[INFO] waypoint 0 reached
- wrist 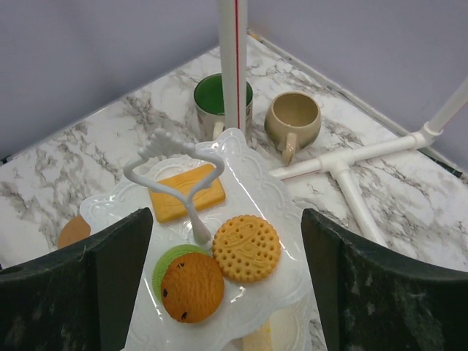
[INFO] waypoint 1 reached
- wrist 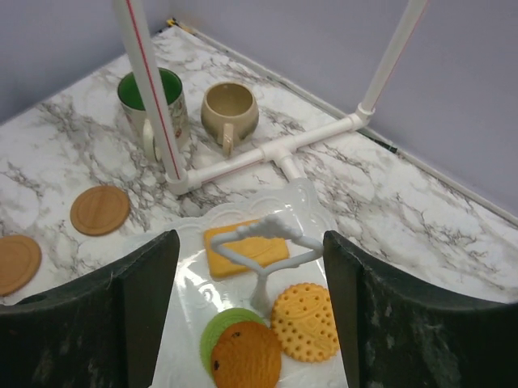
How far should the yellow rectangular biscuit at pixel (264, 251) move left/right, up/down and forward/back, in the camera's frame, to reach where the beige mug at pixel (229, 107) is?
6.0 cm left, 19.8 cm up, 34.4 cm forward.
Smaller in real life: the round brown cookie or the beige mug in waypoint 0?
The round brown cookie.
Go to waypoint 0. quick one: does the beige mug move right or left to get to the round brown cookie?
Left.
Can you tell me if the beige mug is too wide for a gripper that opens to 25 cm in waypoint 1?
No.
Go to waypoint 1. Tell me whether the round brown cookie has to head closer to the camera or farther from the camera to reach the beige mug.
Farther.
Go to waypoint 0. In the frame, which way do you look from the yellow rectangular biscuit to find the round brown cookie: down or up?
Down.
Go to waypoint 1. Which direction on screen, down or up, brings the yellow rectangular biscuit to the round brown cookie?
Down.
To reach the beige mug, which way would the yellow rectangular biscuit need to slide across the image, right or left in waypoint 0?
Right.
